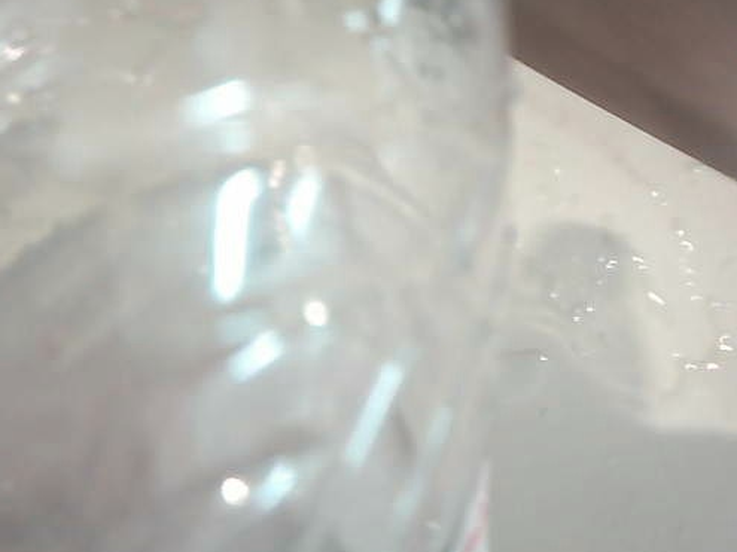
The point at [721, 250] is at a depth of 28.1 cm.
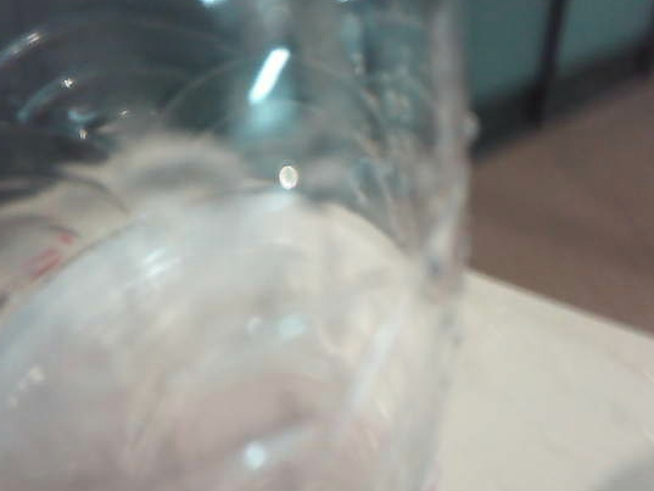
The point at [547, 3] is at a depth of 234.1 cm.
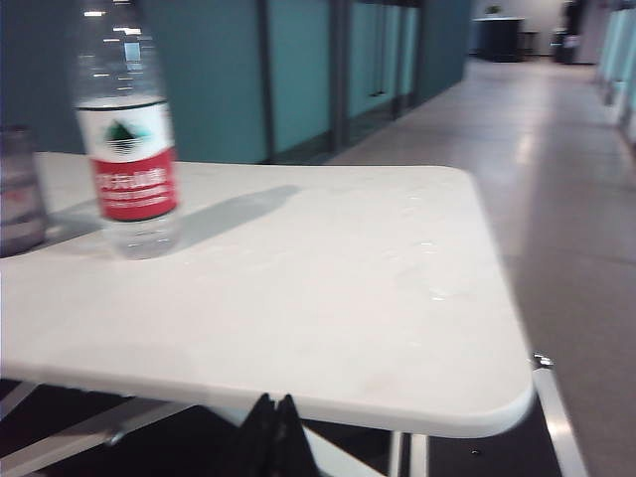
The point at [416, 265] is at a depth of 37.9 cm.
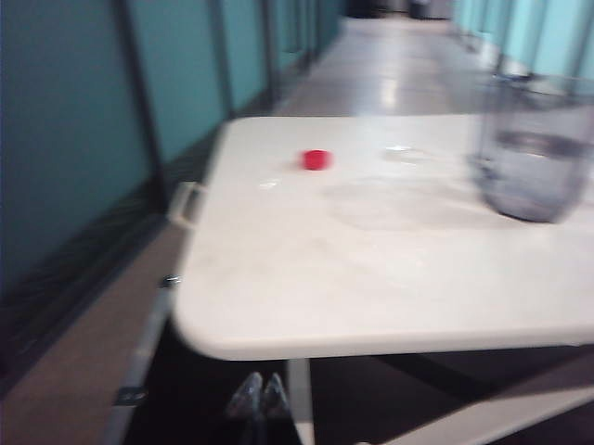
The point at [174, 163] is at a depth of 216.5 cm.
